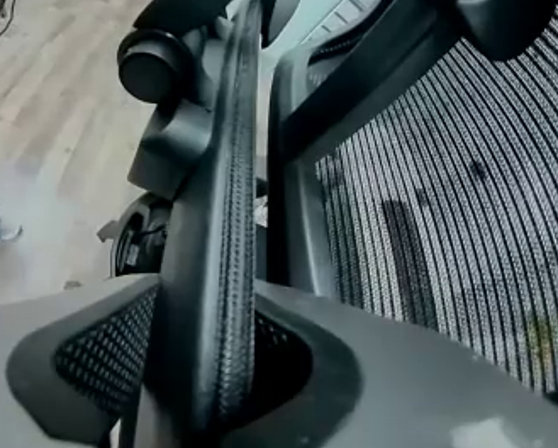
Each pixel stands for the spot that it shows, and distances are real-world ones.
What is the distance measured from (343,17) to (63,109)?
2097mm

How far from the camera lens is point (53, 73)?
0.727m

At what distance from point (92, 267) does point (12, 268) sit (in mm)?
284

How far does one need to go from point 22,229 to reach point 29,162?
0.899ft

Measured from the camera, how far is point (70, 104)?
0.785 meters

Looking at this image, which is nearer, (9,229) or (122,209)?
(9,229)

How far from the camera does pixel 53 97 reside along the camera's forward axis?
725 mm

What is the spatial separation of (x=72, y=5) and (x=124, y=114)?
0.911 meters

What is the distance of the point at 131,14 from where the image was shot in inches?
44.28

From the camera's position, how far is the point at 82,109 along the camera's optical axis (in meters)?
0.823

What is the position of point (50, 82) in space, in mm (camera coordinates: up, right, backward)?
(603, -1005, -715)

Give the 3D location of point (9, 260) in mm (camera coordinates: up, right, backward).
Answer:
(-190, -851, -562)

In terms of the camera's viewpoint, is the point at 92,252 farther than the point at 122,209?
No

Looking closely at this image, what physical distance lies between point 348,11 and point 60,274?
2.453 m

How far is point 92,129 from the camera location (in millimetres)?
852

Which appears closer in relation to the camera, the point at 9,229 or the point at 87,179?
the point at 9,229

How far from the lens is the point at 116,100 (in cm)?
95.8

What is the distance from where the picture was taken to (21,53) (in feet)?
1.982

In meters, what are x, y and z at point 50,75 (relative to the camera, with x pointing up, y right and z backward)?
(0.646, -1.022, -0.716)

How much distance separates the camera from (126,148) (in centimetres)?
96.2

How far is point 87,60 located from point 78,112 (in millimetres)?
364
